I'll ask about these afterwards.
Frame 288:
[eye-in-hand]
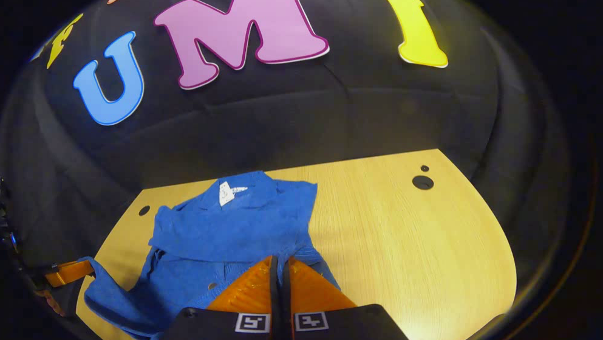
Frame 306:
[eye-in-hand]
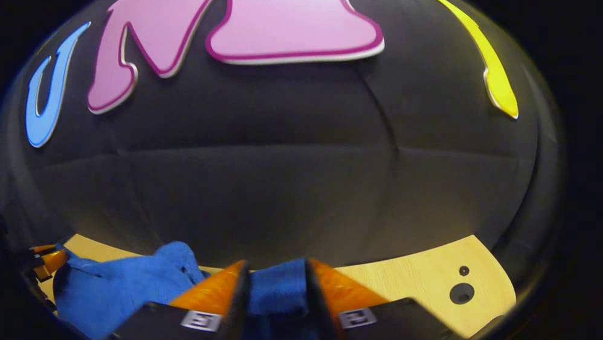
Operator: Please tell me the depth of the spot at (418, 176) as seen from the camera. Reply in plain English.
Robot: The spot at (418, 176) sits about 7.9 inches away.
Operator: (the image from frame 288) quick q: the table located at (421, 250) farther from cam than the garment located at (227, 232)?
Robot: no
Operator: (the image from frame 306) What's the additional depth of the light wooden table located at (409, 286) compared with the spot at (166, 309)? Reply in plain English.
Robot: 6.6 inches.
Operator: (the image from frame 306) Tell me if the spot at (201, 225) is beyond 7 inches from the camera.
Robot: yes
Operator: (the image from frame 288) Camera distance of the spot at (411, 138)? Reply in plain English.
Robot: About 19.5 inches.
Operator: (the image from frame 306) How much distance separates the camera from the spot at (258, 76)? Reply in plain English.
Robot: Estimated at 5.8 inches.
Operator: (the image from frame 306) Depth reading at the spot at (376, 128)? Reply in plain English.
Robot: Looks like 6.9 inches.
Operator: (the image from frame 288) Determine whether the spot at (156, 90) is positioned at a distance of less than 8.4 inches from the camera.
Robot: no
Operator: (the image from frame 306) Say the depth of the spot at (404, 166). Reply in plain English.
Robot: I'd estimate 7.7 inches.
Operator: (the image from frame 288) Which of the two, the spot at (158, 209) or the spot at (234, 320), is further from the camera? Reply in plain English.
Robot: Looks like the spot at (158, 209).
